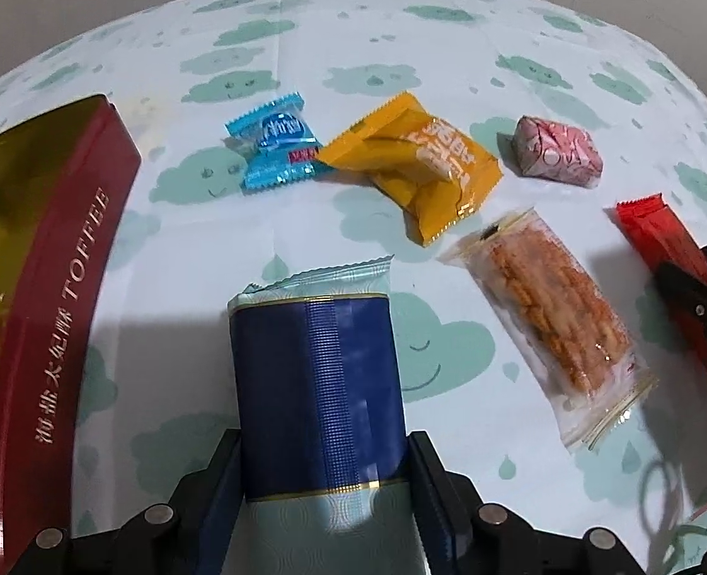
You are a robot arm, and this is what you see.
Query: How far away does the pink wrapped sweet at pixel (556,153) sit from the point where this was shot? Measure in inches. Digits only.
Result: 7.0
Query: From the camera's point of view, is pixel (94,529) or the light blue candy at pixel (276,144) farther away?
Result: light blue candy at pixel (276,144)
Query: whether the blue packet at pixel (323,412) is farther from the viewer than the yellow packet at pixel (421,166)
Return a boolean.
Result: false
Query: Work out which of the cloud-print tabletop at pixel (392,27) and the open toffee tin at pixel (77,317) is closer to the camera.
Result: open toffee tin
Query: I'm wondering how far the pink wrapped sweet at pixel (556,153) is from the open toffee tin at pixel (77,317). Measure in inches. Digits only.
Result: 9.6
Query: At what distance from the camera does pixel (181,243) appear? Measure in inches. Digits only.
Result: 6.7
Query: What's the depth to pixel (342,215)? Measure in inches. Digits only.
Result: 7.0
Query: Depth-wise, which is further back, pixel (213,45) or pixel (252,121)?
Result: pixel (213,45)
